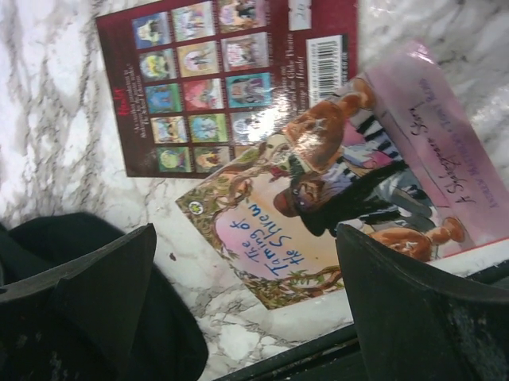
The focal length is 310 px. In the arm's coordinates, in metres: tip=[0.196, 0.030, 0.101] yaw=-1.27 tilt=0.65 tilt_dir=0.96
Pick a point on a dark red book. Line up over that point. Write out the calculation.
Dark red book: pixel (214, 86)
Going straight down, the gripper lands at: (293, 186)
Gap right in the picture ≈ -0.063 m
Gap up in the picture ≈ 0.064 m
Picture right, in the arm's axes = (cos(yaw), sin(yaw)) = (cos(-1.27), sin(-1.27)) = (0.296, -0.955)
Picture up, in the arm's axes = (-sin(yaw), cos(yaw)) = (0.955, 0.296)
Move = gap right · picture right + gap up · picture up = -0.063 · (0.296, -0.955) + 0.064 · (0.955, 0.296) = (0.042, 0.079) m
Goal = tip + move = (0.196, 0.030) + (0.042, 0.079) = (0.238, 0.109) m
Length of the move = √(0.042² + 0.079²) = 0.089 m
Lined up before the move (within 0.02 m)? 0.089 ≥ 0.02, so no
